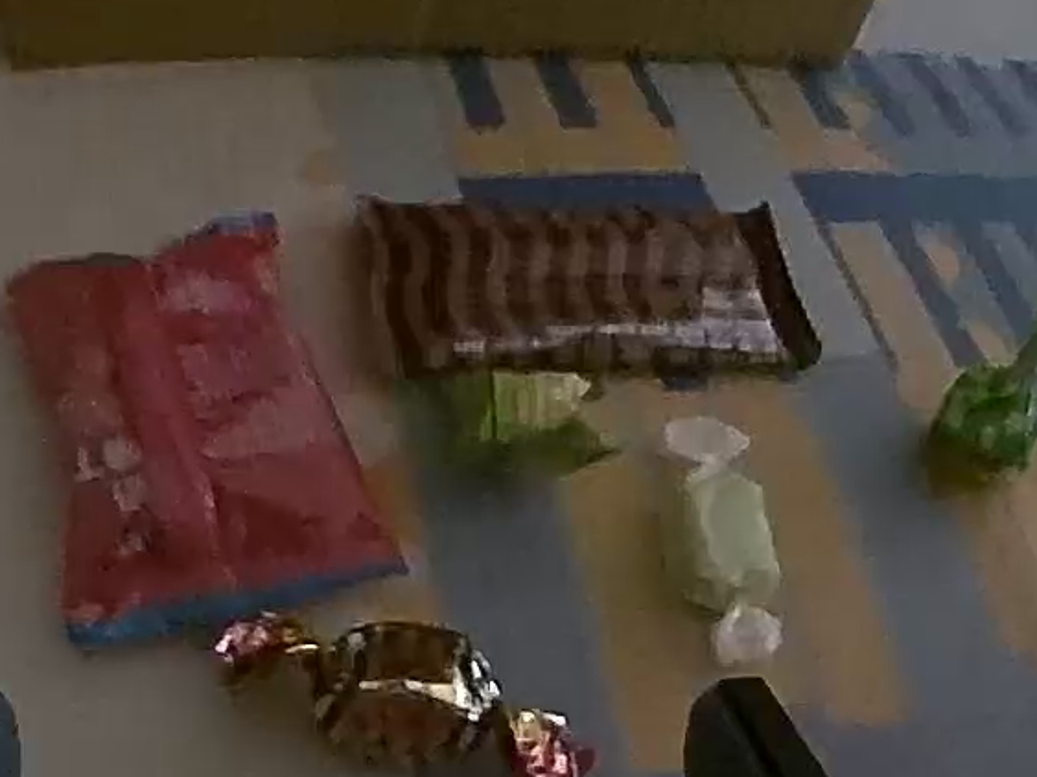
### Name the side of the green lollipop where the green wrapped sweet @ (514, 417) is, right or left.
left

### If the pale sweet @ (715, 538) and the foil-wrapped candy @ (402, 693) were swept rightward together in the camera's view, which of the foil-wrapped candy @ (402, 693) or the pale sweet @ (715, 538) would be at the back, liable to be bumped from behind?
the foil-wrapped candy

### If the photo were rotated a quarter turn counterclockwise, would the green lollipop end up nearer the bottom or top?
top

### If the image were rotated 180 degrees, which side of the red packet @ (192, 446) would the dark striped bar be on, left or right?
left

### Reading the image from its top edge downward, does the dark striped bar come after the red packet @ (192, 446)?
no

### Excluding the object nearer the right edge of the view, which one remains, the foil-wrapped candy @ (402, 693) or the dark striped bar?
the foil-wrapped candy

